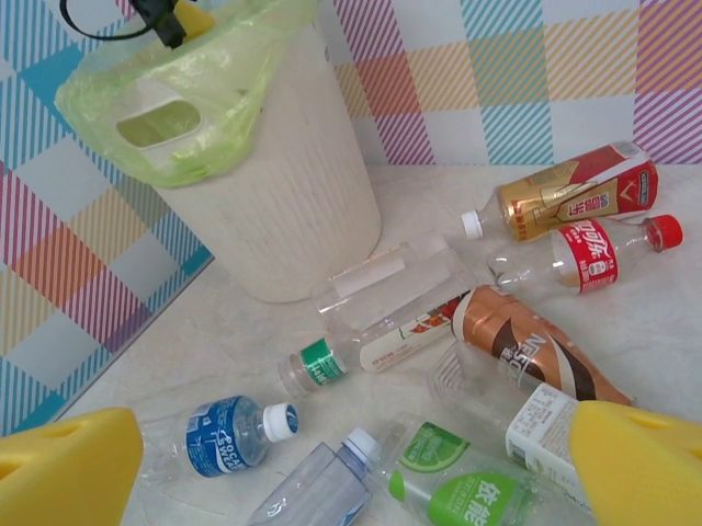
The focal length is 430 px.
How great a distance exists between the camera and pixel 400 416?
12.75 inches

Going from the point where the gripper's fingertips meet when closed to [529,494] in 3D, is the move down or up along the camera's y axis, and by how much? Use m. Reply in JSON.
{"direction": "down", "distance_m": 0.100}

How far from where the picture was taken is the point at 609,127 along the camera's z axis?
0.498 meters

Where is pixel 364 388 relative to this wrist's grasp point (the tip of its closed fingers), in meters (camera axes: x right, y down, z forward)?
(0.017, 0.084, 0.320)

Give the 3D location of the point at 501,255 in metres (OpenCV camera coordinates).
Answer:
(0.143, -0.008, 0.396)

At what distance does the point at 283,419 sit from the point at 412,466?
0.419ft

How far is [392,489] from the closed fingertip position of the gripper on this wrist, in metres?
0.228

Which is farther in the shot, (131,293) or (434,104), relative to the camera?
(131,293)

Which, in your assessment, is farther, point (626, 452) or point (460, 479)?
point (460, 479)

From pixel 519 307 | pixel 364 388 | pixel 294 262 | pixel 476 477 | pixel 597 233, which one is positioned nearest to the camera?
pixel 476 477

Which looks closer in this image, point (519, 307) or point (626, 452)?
point (626, 452)

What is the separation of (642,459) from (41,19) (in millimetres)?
739

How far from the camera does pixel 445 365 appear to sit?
0.332m

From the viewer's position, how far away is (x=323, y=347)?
0.404 m

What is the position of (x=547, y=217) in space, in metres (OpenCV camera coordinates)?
(0.202, -0.047, 0.430)

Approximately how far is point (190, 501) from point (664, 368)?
41.5 centimetres

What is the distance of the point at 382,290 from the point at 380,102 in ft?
1.166

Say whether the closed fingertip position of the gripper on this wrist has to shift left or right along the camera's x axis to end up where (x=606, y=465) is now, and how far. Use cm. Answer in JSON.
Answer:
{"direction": "right", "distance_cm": 4.8}

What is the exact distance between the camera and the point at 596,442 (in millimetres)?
83

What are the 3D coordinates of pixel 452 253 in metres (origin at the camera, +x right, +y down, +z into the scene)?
(0.100, -0.010, 0.404)

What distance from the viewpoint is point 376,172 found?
705 mm

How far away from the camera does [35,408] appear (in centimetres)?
60.6

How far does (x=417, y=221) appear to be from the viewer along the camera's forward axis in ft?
1.873

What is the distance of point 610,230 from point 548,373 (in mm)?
145

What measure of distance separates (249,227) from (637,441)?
0.418 meters

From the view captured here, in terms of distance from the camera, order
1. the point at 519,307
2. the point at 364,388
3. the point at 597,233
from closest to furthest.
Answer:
the point at 519,307 → the point at 597,233 → the point at 364,388

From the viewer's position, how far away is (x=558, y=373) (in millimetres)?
302
